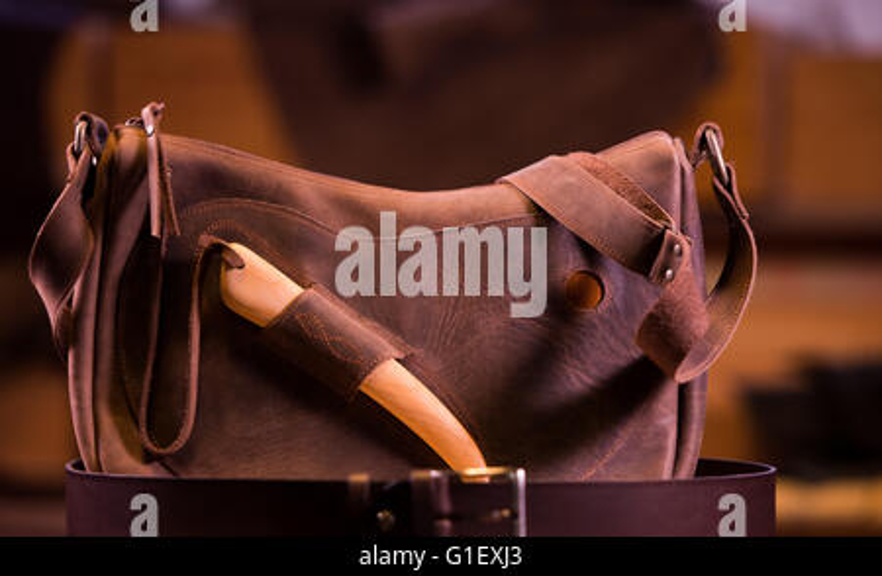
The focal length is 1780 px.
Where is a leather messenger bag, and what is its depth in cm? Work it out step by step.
Pixel: (394, 345)
Edge pixels: (53, 322), (706, 363)
Size in the image = √((706 − 53)² + (363 − 322)²) = 654 px
Physical size ≈ 33.7 cm
Distance from the camera = focal length × physical size / size in the image = 1780 × 33.7 / 654 = 91.7 cm
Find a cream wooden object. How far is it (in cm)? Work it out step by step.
Pixel: (377, 384)
Edge pixels: (224, 267), (485, 463)
Size in the image = √((485 − 224)² + (463 − 267)²) = 326 px
Physical size ≈ 16.6 cm
Distance from the camera = focal length × physical size / size in the image = 1780 × 16.6 / 326 = 90.6 cm
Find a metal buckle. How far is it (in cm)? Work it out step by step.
Pixel: (481, 479)
Edge pixels: (412, 479), (526, 502)
Size in the image = √((526 − 412)² + (502 − 479)²) = 116 px
Physical size ≈ 5.6 cm
Distance from the camera = focal length × physical size / size in the image = 1780 × 5.6 / 116 = 85.9 cm
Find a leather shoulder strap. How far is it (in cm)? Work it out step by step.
Pixel: (651, 253)
Edge pixels: (549, 157), (734, 332)
Size in the image = √((734 − 549)² + (332 − 157)²) = 255 px
Physical size ≈ 13.2 cm
Distance from the camera = focal length × physical size / size in the image = 1780 × 13.2 / 255 = 92.1 cm
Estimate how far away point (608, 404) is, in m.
0.941
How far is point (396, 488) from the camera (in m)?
0.860
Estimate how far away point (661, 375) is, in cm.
94.8
